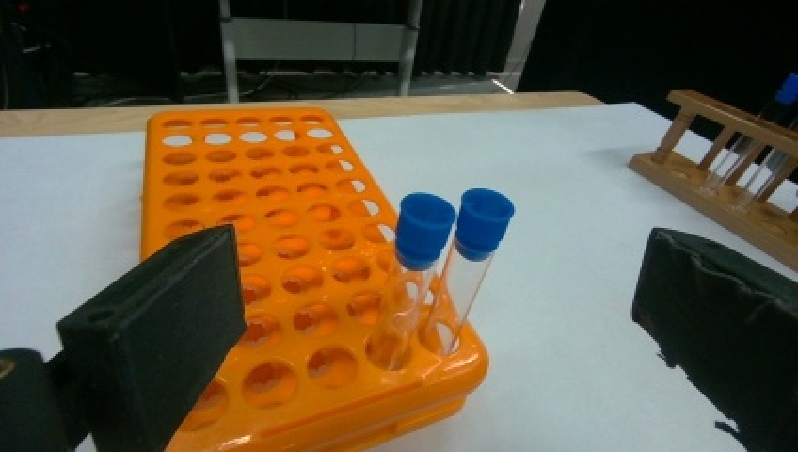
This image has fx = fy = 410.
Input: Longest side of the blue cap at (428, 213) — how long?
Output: The estimate for the length of the blue cap at (428, 213) is 2.3 cm.
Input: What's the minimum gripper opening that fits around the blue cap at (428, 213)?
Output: The blue cap at (428, 213) has a width of 1.4 cm.
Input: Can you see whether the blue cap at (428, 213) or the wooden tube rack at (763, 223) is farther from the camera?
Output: Of the blue cap at (428, 213) and the wooden tube rack at (763, 223), the more remote from the camera is the wooden tube rack.
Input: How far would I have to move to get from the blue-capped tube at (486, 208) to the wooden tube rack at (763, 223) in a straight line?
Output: The actual distance between the blue-capped tube at (486, 208) and the wooden tube rack at (763, 223) is close to 37.8 cm.
